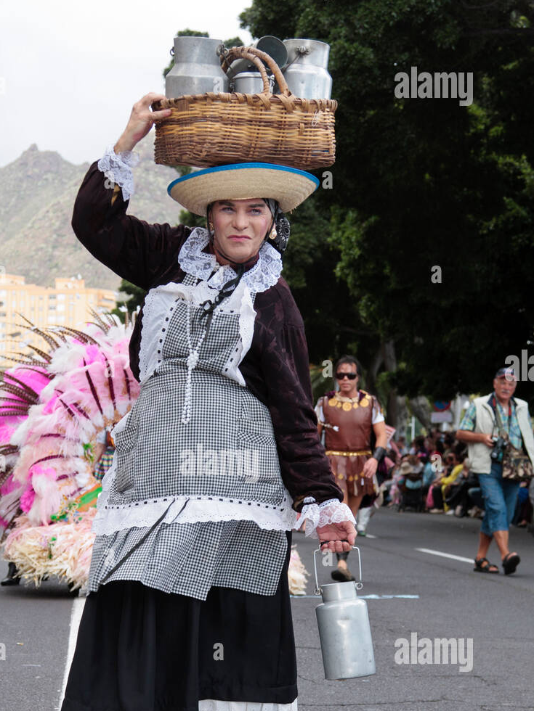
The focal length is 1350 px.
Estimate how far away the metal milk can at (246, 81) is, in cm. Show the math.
Opposite edges: (230, 83), (263, 83)
Real span ~ 10.5 cm
Span in the image = 263 - 230 = 33 px
Depth = focal length * real span / span in the image = 1350 * 10.5 / 33 = 429.5 cm
